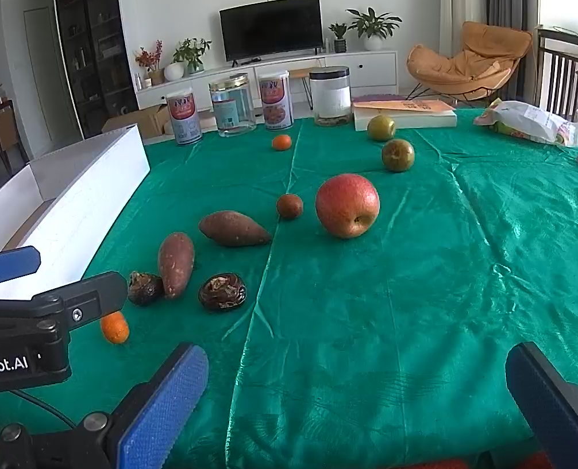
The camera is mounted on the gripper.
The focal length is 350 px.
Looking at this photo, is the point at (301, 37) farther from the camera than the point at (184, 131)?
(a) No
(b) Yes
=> (b)
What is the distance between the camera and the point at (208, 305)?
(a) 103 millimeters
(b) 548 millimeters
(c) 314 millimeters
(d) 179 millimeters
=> (c)
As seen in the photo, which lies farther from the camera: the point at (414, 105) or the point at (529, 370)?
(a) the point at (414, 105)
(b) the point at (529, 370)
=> (a)
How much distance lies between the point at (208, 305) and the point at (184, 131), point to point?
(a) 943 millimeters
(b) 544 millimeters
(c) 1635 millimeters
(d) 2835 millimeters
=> (b)
